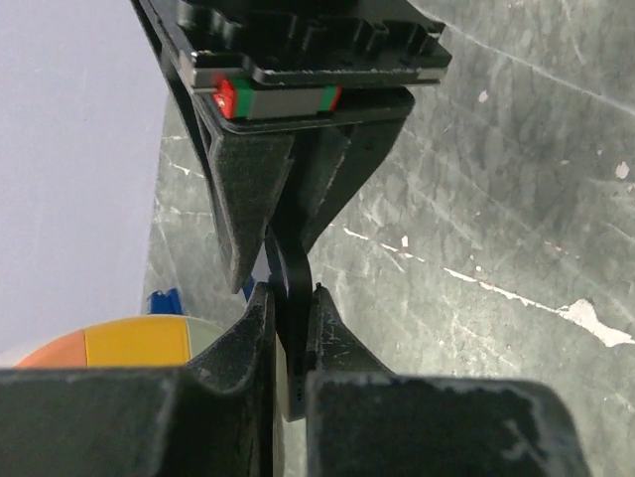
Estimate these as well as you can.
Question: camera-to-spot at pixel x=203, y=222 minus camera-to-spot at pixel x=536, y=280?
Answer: 28.3 centimeters

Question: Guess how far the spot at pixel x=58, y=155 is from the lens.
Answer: 55.4 centimeters

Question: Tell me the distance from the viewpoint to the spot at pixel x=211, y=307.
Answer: 52.3 centimeters

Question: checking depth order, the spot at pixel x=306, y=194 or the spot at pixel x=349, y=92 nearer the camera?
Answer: the spot at pixel x=349, y=92

